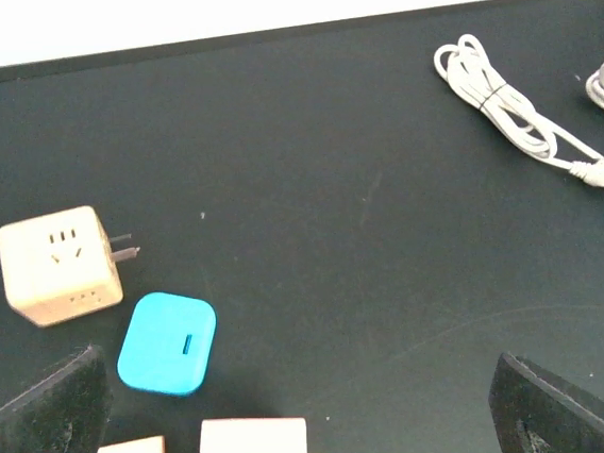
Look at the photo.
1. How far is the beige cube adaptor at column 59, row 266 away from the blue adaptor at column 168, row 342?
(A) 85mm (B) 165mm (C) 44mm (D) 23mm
A
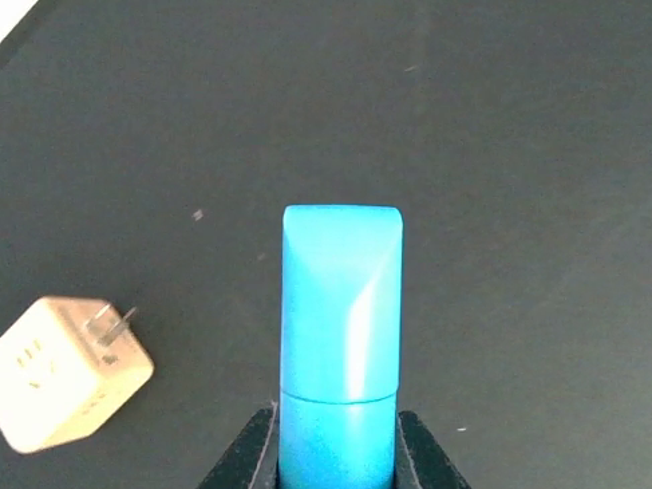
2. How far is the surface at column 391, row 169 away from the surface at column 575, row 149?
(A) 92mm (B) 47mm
A
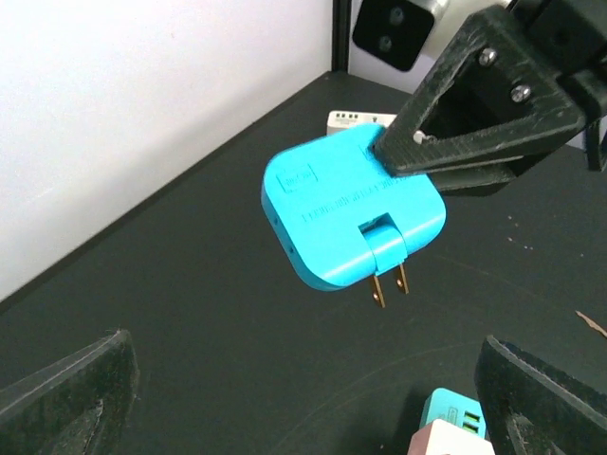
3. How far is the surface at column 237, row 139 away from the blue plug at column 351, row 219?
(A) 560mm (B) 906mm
A
